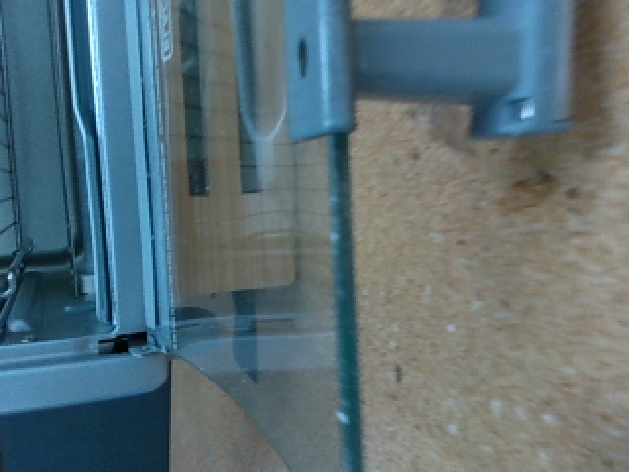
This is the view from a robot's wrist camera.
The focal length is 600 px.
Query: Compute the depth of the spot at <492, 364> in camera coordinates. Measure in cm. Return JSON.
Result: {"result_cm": 16.0}
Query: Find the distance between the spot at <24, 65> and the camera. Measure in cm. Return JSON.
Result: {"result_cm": 42.6}
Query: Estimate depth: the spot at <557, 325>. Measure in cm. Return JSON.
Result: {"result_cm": 13.8}
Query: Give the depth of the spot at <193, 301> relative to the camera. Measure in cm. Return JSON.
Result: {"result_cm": 24.1}
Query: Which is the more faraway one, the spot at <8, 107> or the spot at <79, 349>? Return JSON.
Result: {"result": "spot at <8, 107>"}
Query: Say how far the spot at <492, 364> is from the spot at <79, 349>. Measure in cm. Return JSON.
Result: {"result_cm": 17.0}
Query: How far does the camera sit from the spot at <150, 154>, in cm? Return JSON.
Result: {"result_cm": 24.1}
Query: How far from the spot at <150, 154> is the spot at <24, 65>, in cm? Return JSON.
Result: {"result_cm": 24.9}
